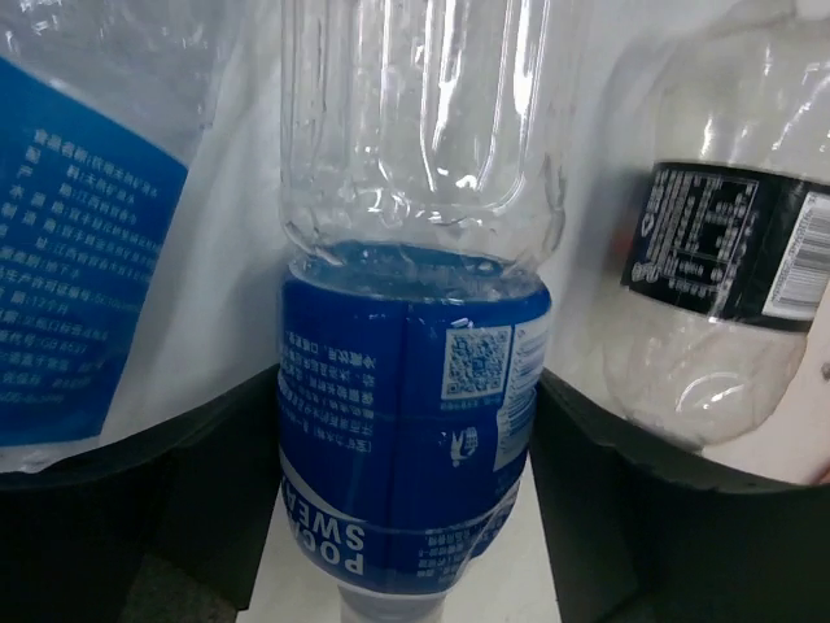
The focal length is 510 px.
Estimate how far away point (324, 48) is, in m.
0.129
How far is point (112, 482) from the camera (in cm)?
6.3
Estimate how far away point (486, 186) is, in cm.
15.6
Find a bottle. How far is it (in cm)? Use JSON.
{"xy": [422, 207], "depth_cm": 15.0}
